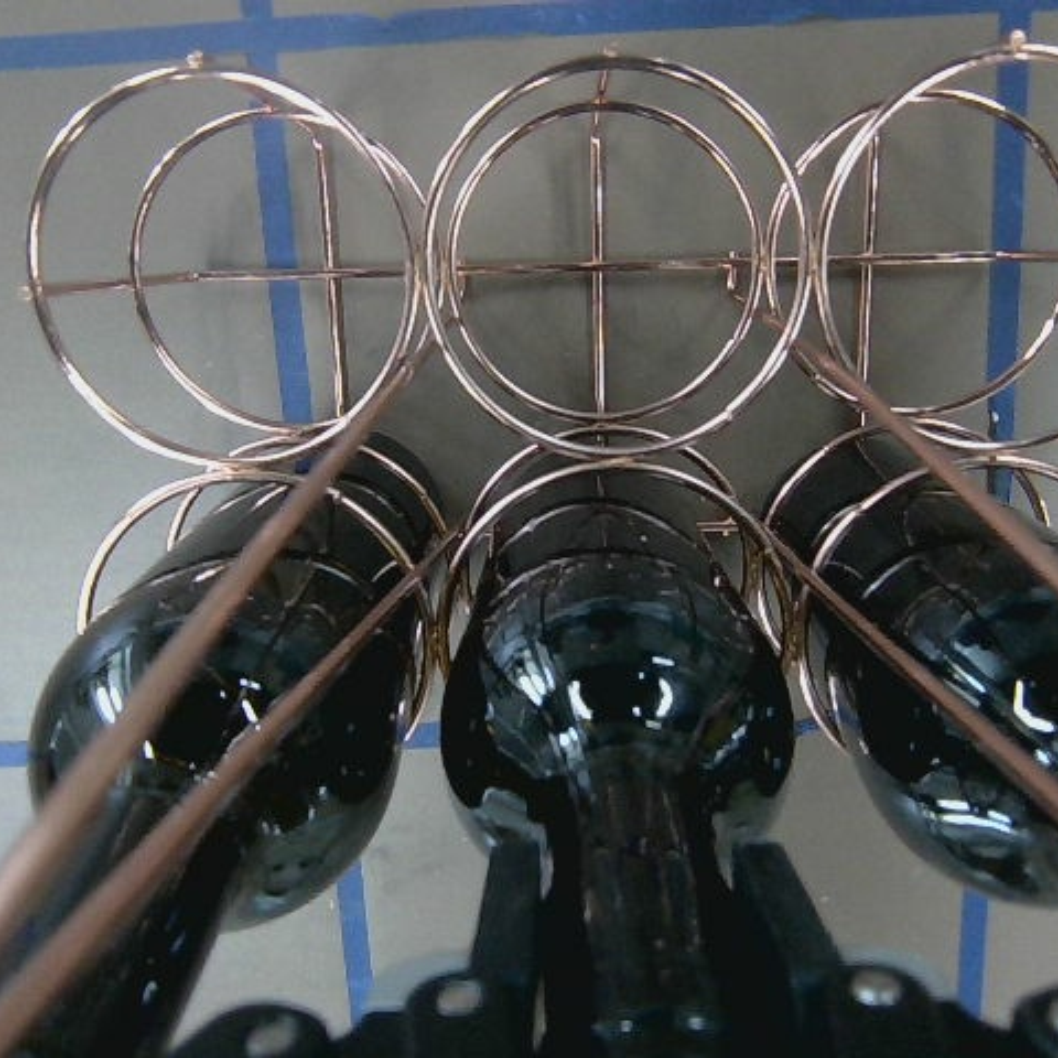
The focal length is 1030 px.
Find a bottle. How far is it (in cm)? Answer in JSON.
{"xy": [616, 704], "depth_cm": 17.6}
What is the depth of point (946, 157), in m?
0.328
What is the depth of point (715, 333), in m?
0.341
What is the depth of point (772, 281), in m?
0.281
